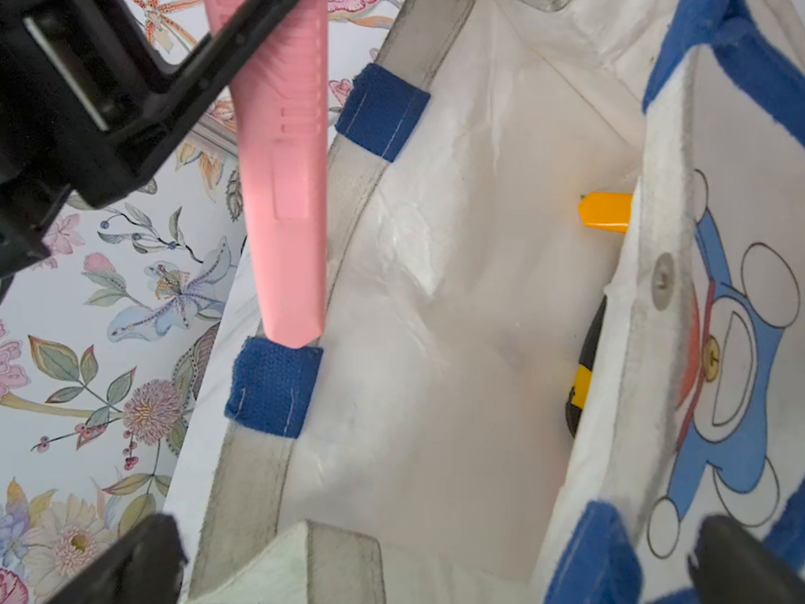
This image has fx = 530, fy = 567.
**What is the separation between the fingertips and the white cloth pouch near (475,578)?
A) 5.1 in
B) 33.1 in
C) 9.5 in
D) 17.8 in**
A

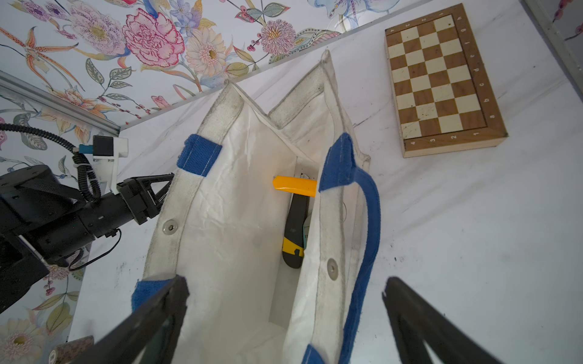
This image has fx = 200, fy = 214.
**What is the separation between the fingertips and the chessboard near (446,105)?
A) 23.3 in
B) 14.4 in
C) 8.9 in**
B

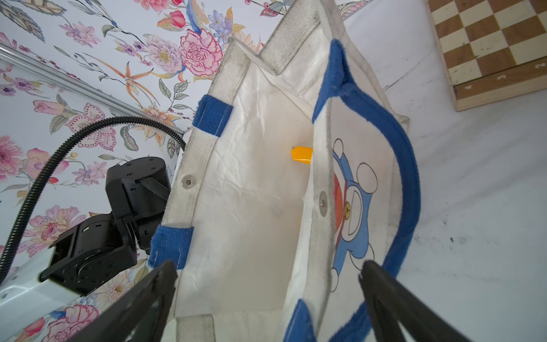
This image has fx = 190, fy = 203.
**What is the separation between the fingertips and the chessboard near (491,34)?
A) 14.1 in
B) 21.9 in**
A

